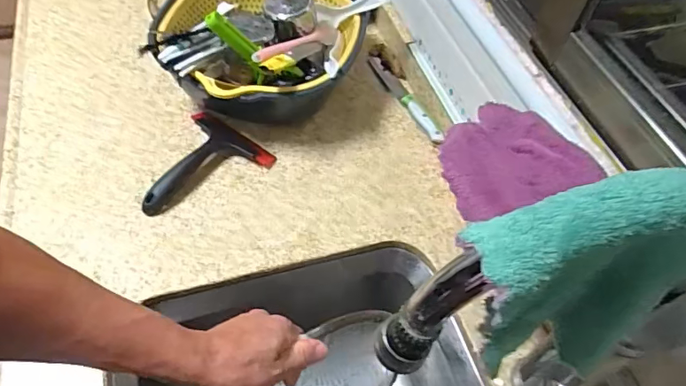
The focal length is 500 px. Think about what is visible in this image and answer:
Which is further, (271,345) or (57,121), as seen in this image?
(57,121)

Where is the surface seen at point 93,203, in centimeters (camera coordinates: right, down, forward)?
(-31.5, 1.3, 63.0)

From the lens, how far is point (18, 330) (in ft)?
1.072

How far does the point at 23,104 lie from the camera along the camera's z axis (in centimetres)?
71.5

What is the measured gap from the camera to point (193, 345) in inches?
15.36

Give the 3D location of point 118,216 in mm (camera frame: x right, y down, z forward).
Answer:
(-280, 29, 620)

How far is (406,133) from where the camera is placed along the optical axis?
0.737 m

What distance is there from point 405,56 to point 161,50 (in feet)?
1.241

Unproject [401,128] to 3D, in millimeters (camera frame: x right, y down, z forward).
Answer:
(86, -95, 740)

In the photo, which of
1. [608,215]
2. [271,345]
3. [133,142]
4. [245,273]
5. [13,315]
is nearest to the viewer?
[608,215]

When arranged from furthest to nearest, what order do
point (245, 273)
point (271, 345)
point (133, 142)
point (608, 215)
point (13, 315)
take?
point (133, 142)
point (245, 273)
point (271, 345)
point (13, 315)
point (608, 215)

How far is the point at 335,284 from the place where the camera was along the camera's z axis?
635 mm

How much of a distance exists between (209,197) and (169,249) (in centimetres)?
8.5

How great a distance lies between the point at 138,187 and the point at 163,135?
0.093m

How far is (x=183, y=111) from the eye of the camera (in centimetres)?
72.9

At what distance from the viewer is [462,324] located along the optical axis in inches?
22.82

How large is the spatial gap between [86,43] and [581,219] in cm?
81.8

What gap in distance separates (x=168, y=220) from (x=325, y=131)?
0.817 ft

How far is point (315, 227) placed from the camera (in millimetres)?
632

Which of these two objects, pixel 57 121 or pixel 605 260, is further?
pixel 57 121

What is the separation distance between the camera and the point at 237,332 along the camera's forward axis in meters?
0.425

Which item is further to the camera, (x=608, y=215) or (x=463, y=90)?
(x=463, y=90)

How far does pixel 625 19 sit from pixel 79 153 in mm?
813
